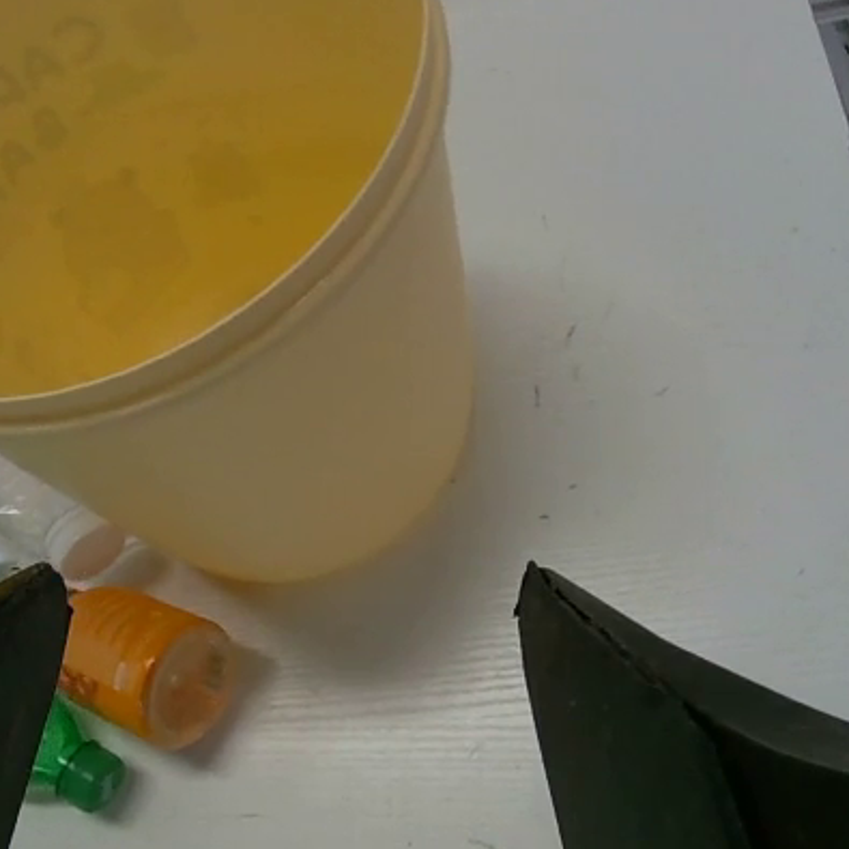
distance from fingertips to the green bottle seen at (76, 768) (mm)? Roughly 313 millimeters.
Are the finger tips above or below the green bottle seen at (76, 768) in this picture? The finger tips appear above the green bottle seen at (76, 768) in the picture.
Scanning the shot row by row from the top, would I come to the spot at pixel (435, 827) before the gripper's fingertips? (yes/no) No.
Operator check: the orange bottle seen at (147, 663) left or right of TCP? Easy: left.
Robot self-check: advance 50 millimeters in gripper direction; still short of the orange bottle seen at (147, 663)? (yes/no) yes
